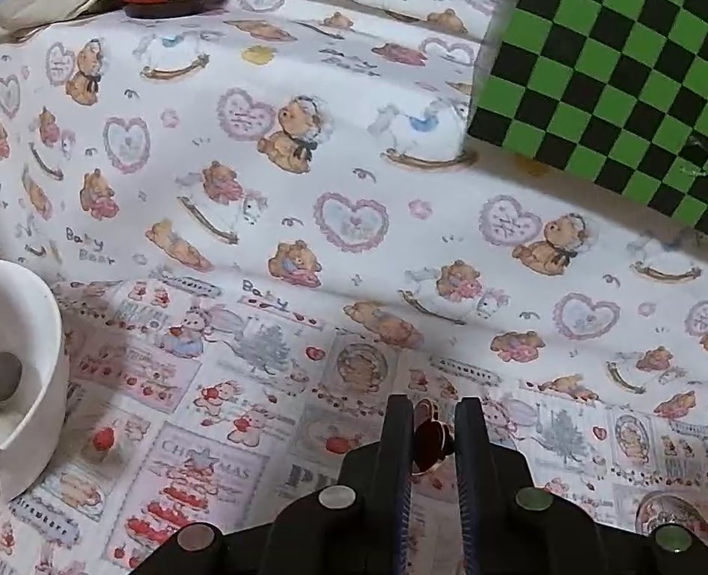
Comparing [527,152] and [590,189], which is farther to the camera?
[590,189]

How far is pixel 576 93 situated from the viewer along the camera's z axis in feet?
0.449

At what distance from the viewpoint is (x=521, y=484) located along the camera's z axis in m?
0.082

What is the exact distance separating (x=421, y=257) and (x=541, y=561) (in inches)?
6.71

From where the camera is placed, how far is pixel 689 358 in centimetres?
21.9

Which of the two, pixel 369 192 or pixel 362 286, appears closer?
pixel 369 192

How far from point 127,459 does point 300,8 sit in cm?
27.5

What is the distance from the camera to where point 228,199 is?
230 millimetres

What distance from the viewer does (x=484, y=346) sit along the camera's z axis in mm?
252

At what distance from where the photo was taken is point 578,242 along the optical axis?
0.196 m

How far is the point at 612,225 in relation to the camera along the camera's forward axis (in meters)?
0.186

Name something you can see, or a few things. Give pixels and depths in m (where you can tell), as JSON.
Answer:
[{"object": "green checkered box", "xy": [692, 92], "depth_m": 0.120}, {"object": "spoon", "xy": [1, 375]}]

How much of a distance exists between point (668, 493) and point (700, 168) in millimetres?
195

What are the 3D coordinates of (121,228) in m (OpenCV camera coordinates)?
(-0.145, -0.036, 0.256)

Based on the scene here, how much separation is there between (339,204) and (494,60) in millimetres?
101

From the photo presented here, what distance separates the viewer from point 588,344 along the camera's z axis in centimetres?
23.1

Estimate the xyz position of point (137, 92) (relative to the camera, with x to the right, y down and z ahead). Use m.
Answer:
(-0.114, -0.098, 0.201)

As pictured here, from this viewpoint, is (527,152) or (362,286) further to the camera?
(362,286)
